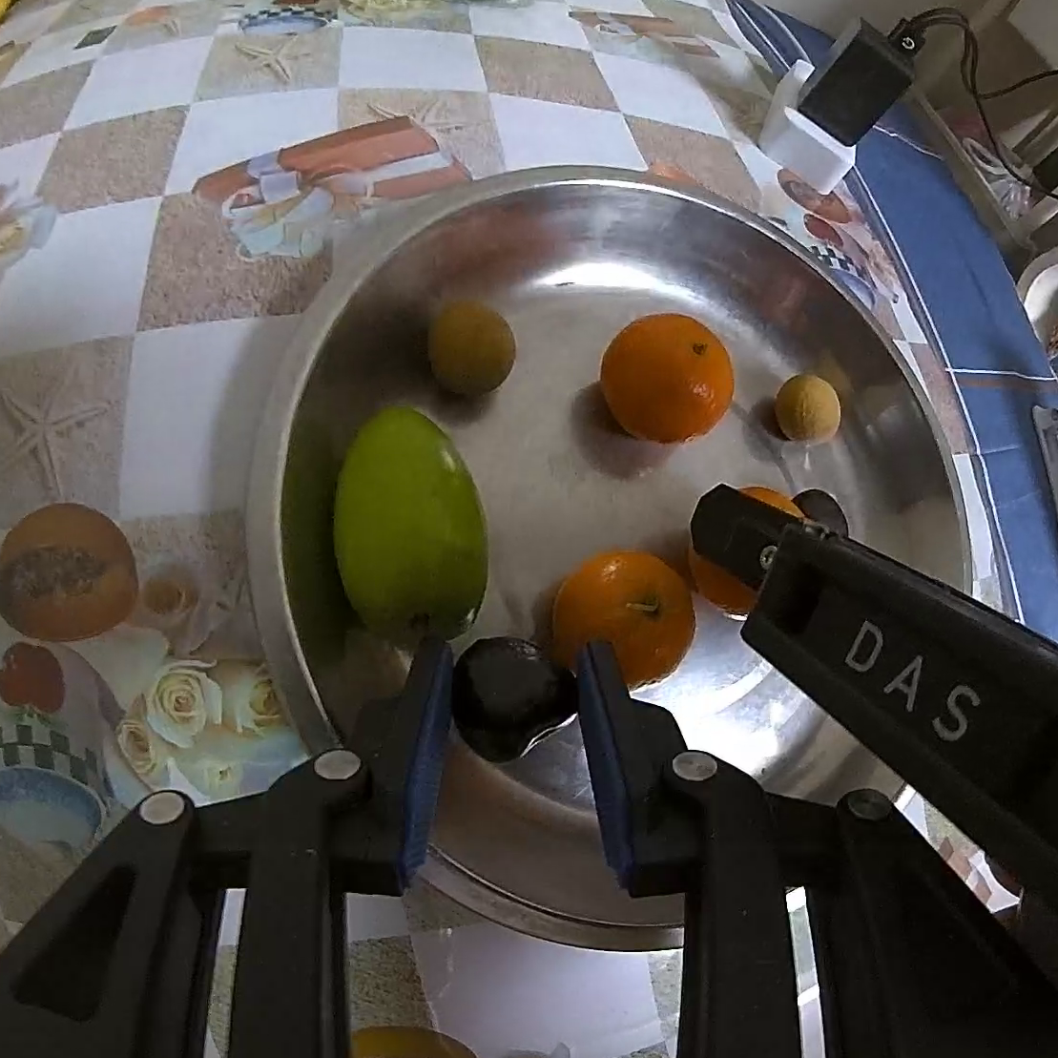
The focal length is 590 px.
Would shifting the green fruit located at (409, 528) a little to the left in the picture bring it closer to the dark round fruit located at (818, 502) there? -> No.
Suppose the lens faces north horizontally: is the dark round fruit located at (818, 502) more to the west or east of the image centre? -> East.
